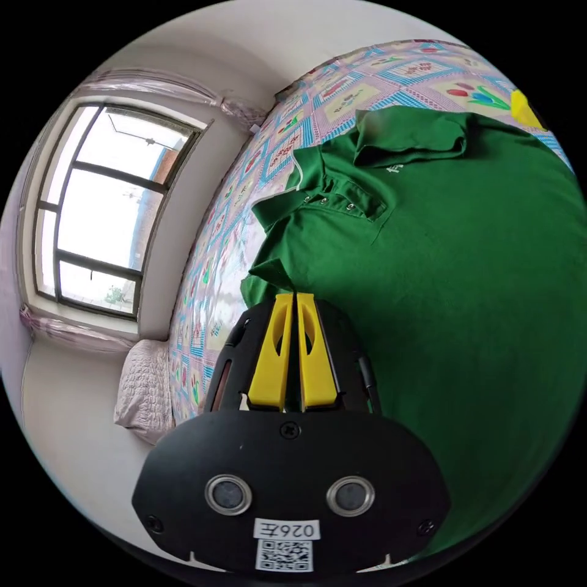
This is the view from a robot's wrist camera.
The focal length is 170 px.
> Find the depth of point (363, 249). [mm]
188 millimetres
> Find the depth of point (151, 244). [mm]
1159 millimetres
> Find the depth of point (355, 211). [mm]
204 millimetres
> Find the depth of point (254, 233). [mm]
430 millimetres
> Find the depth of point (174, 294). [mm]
1547 millimetres
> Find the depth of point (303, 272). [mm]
257 millimetres
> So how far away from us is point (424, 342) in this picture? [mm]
125 millimetres
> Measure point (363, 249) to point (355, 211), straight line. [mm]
61 millimetres
